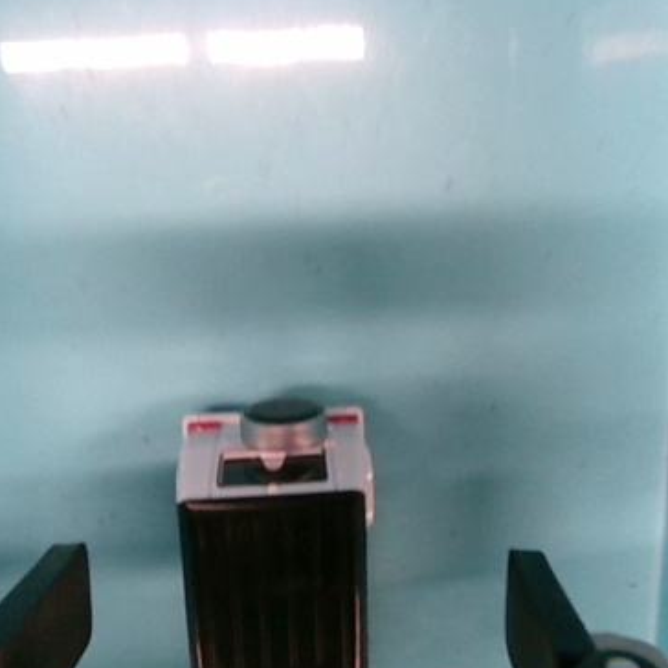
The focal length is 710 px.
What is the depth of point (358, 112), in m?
0.19
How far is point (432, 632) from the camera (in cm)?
23.1
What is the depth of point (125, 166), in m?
0.19
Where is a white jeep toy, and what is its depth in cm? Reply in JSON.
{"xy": [278, 599], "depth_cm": 16.2}
